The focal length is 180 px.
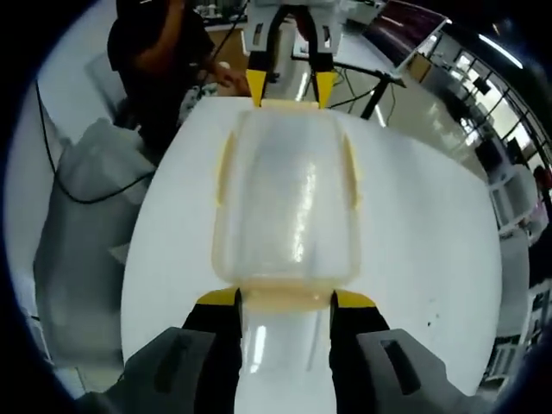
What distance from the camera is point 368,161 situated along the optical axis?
0.35m

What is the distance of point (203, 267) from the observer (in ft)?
0.79

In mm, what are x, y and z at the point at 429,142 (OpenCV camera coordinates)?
(1928, -881, 1729)

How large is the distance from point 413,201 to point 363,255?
0.19m

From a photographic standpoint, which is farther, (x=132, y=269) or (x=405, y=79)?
(x=405, y=79)

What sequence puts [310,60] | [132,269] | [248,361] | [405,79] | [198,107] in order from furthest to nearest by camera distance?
[405,79] → [198,107] → [132,269] → [248,361] → [310,60]

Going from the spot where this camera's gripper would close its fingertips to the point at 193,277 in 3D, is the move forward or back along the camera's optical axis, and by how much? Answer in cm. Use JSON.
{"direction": "forward", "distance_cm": 10.5}

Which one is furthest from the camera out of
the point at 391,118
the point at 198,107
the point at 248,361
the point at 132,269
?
the point at 391,118

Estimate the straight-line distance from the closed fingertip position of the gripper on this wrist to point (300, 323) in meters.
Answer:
0.14

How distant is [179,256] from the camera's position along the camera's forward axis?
0.24m

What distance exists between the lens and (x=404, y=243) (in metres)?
0.29

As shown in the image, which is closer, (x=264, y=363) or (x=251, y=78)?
(x=251, y=78)

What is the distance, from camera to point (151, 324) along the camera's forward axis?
0.622 ft

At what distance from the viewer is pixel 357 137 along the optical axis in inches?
14.79

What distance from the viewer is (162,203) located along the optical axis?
10.64 inches

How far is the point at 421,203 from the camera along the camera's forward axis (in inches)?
12.88

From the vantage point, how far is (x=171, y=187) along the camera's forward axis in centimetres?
28.3

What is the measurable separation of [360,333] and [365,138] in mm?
419

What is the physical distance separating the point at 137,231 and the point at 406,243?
0.49m

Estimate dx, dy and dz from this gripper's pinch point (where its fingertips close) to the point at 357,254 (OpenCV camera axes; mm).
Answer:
(108, 16, 143)

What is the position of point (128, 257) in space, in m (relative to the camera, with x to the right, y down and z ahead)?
(-0.268, 0.084, 0.225)

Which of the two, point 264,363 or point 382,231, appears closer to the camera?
point 264,363

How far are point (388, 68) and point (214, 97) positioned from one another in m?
0.45

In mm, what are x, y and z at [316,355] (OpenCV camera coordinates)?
(50, 218, 204)

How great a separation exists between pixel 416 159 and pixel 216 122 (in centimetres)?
50.5

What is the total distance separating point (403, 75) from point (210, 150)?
482.2cm

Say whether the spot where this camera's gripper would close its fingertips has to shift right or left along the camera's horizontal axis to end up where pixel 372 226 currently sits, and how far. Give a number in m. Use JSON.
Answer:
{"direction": "right", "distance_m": 0.144}
